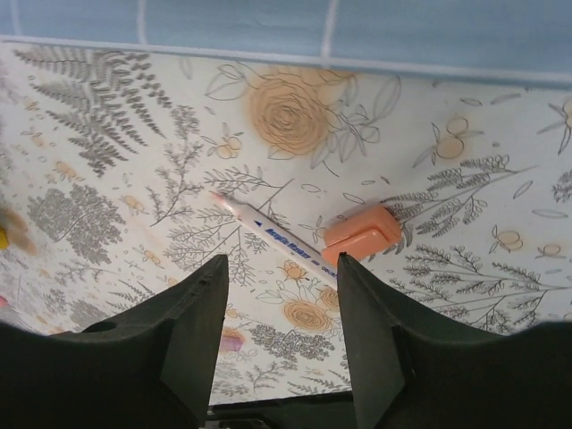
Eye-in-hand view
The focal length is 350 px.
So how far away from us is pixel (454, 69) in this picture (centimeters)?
Approximately 11.7 cm.
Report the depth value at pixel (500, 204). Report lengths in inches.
Approximately 6.5 in.
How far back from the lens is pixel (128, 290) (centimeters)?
Approximately 36.6 cm.
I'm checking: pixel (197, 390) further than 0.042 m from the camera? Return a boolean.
True
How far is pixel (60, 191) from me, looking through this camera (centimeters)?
Approximately 28.8 cm.
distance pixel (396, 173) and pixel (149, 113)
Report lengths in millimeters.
Approximately 142 mm.
